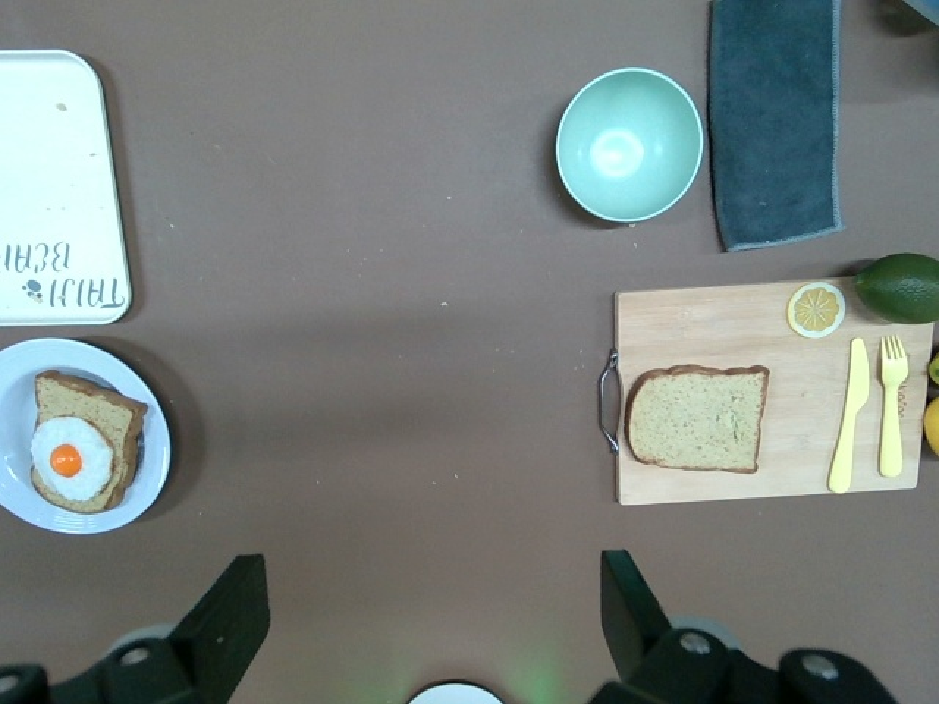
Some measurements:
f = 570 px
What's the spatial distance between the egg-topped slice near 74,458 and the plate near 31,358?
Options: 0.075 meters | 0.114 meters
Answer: 0.114 meters
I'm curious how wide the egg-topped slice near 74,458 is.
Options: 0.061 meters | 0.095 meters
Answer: 0.095 meters
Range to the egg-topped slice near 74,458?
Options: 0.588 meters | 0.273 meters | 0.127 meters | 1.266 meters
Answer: 0.588 meters
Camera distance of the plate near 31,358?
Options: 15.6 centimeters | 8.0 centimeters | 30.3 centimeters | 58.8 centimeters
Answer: 58.8 centimeters
